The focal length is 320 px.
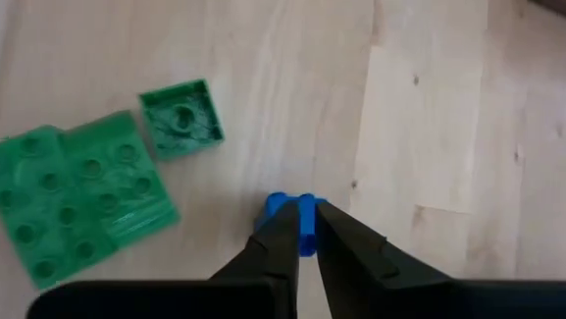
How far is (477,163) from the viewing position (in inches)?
8.97

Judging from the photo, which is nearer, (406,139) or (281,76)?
(281,76)

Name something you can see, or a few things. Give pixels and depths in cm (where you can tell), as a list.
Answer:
- small green block (182,121): 15.1 cm
- flat green block (75,198): 13.3 cm
- small blue block (279,206)

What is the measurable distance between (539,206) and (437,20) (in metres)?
0.162

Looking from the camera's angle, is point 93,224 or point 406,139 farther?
point 406,139

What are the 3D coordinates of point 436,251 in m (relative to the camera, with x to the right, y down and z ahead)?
(0.103, 0.062, 0.213)

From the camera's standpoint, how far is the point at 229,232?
0.173m

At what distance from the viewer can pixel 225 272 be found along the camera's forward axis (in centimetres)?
6.0

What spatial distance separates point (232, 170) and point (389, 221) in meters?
0.106

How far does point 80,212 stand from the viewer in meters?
0.133

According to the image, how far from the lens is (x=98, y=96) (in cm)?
15.7

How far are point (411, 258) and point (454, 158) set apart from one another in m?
0.182

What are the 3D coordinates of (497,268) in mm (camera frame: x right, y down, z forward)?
(155, 78, 228)

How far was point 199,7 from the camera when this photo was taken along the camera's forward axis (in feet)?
0.575

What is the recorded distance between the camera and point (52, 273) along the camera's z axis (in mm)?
130

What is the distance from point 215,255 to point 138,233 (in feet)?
0.143

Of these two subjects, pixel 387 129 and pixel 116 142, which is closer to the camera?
pixel 116 142

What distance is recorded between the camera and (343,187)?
0.195m
